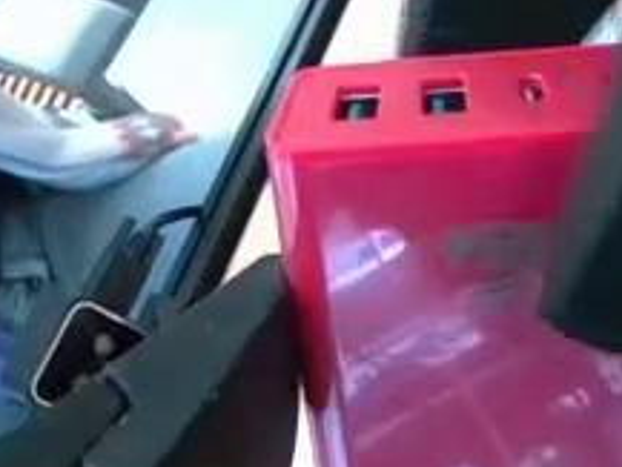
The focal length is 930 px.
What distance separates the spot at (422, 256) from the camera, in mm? The spot at (422, 256) sits about 91 mm away.
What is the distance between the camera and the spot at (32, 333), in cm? It's 39.7 cm away.
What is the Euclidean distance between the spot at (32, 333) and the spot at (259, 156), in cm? It's about 12.7 cm.
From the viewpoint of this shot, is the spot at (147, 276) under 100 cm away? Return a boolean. true
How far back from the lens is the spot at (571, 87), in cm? About 9.3 cm from the camera.
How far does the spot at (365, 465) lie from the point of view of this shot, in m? It's about 0.102 m away.
